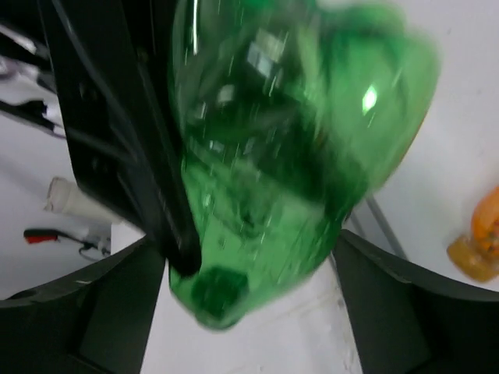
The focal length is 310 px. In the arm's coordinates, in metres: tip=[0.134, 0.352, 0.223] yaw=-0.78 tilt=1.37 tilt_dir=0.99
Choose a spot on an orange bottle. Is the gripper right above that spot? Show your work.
Orange bottle: pixel (473, 253)
Spot straight below the gripper: (249, 237)
Error right in the picture ≈ 0.059 m
Error up in the picture ≈ 0.015 m (as if seen from straight overhead; perspective puts the point's pixel below the landing spot)
Picture right, in the arm's axes = (cos(yaw), sin(yaw)) = (cos(-0.78), sin(-0.78)) = (0.711, -0.703)
Picture up, in the arm's axes = (-sin(yaw), cos(yaw)) = (0.703, 0.711)
Move = error right × picture right + error up × picture up = 0.059 × (0.711, -0.703) + 0.015 × (0.703, 0.711) = (0.052, -0.031) m
Goal = tip + move = (0.134, 0.352) + (0.052, -0.031) = (0.186, 0.321) m
Length of the move = √(0.052² + (-0.031)²) = 0.061 m
Lined up (within 0.02 m)? 0.061 ≥ 0.02, so no
